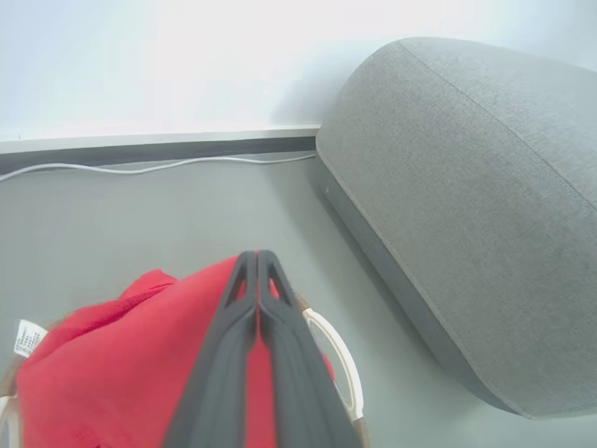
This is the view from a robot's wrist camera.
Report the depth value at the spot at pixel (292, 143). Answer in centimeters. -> Roughly 77.5 centimeters
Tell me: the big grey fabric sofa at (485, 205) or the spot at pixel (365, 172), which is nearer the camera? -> The big grey fabric sofa at (485, 205)
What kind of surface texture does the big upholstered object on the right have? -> It has a finely flecked, woven-looking fabric surface with a visible seam.
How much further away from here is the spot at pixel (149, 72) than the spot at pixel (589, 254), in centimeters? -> Roughly 16.8 centimeters
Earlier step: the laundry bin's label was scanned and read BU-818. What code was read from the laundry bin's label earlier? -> BU-818
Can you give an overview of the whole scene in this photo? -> A dark gripper reaches in from the bottom edge over a container with a light handle that holds bright red cloth. A large grey upholstered piece sits on the right on a grey floor. Behind them, a white cable runs along the base of a pale wall.
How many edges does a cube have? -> Twelve edges
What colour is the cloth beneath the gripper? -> The cloth is bright red.
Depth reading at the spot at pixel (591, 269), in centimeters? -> Roughly 31.3 centimeters
